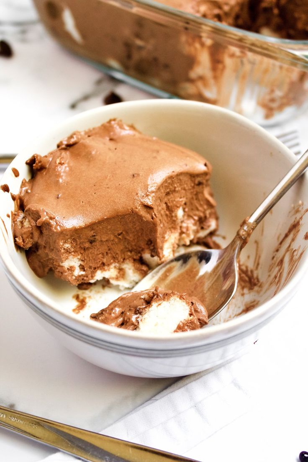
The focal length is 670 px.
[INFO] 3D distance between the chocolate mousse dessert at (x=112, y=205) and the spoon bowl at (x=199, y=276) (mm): 47
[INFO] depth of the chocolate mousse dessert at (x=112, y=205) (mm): 266
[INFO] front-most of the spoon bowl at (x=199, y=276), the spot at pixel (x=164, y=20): spoon bowl at (x=199, y=276)
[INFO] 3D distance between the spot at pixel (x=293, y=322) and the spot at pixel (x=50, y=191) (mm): 112
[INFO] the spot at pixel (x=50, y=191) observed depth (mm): 268
